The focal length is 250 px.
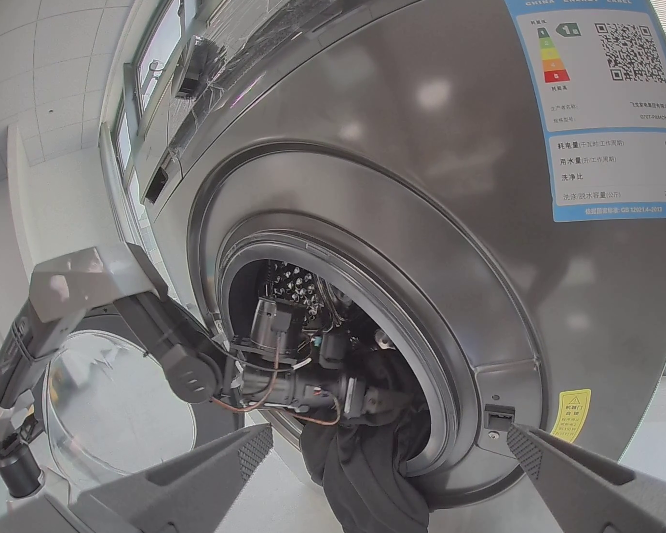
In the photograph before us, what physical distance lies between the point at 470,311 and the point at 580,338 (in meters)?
0.060

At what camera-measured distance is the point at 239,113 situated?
0.559 ft

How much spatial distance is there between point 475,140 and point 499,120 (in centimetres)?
1.3

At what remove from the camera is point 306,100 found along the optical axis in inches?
5.26

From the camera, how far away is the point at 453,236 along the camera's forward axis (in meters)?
0.113

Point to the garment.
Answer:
[364, 499]

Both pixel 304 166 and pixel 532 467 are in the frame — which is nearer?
pixel 532 467

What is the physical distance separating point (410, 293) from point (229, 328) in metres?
0.280

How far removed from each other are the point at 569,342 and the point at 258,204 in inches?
9.14

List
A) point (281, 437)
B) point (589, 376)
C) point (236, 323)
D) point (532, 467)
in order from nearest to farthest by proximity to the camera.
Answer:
point (532, 467)
point (589, 376)
point (236, 323)
point (281, 437)

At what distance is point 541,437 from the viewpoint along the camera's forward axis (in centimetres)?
5.6

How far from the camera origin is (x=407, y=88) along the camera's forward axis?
0.099 meters

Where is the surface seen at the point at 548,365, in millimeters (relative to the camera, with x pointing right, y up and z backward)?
(113, -51, -95)

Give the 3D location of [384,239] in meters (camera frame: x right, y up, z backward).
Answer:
(0.029, 0.016, -0.144)

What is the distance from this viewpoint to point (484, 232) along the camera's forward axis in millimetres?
101

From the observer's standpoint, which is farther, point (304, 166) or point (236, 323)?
point (236, 323)

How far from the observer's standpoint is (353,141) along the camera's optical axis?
4.99 inches

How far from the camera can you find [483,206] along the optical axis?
97mm
